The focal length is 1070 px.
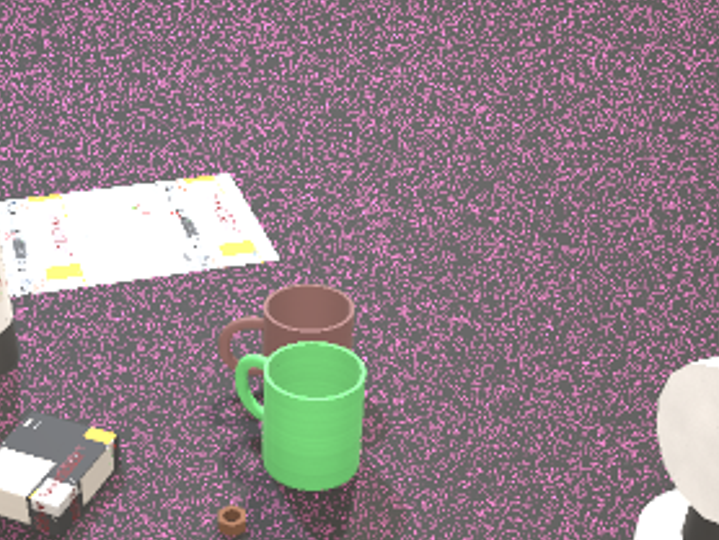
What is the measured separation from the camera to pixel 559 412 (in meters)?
0.879

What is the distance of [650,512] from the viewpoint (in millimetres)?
728

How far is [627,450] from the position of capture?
0.840m

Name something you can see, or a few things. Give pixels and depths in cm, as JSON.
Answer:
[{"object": "mug", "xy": [309, 427], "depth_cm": 74.7}, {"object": "box", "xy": [45, 474], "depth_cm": 72.8}]

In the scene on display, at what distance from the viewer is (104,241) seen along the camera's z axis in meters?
1.090

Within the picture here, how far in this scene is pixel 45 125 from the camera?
1350mm

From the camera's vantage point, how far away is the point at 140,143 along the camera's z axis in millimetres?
1311

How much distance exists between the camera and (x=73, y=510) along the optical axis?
2.376ft

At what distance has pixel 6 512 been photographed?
2.367 ft
